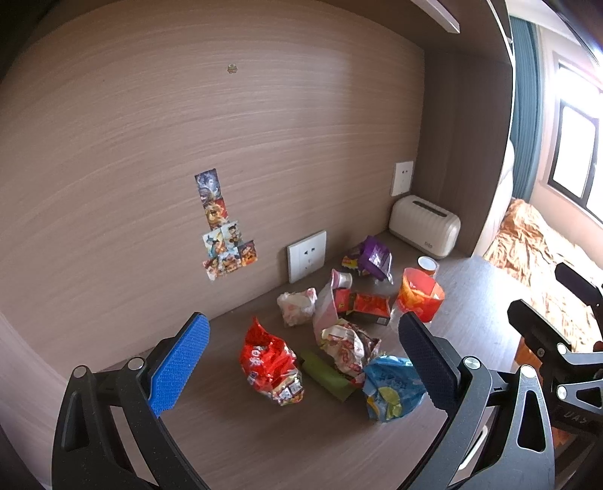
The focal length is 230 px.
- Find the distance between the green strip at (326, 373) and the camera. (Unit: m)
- 0.274 m.
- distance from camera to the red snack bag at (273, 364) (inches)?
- 10.4 in.
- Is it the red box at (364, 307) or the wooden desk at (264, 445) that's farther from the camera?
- The red box.
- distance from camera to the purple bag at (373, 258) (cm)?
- 41.8 cm.
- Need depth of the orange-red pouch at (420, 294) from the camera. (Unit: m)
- 0.284 m.
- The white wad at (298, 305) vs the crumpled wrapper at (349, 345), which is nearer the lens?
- The crumpled wrapper.
